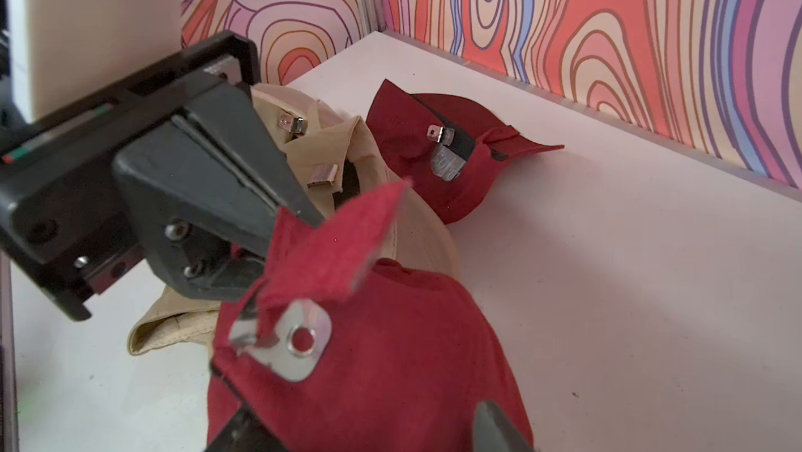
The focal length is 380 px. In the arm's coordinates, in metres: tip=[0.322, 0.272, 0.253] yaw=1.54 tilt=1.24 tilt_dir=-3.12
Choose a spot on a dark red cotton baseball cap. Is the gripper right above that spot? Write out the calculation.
Dark red cotton baseball cap: pixel (447, 145)
Going straight down, the gripper lands at: (372, 422)
Offset right in the picture ≈ 0.062 m
Offset up in the picture ≈ 0.345 m
Picture right, in the arm's axes = (cos(yaw), sin(yaw)) = (cos(1.54), sin(1.54)) = (0.031, 1.000)
Picture up, in the arm's axes = (-sin(yaw), cos(yaw)) = (-1.000, 0.031)
Move = offset right × picture right + offset up × picture up = 0.062 × (0.031, 1.000) + 0.345 × (-1.000, 0.031) = (-0.343, 0.073) m
Goal = tip + move = (0.322, 0.272) + (-0.343, 0.073) = (-0.021, 0.345) m
Length of the move = √((-0.343)² + 0.073²) = 0.351 m
Lined up (within 0.02 m)? 0.351 ≥ 0.02, so no
